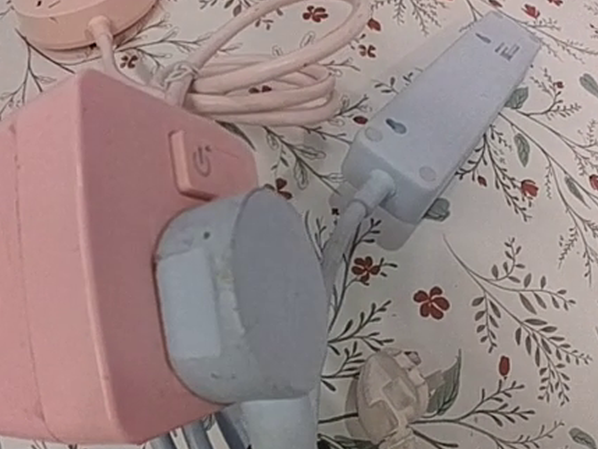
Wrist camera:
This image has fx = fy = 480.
range to the point at x=371, y=356 = 187 millimeters.
distance between the point at x=317, y=202 and the point at x=371, y=356 = 83 millimeters.
the point at x=27, y=342 camera range = 65 millimeters.
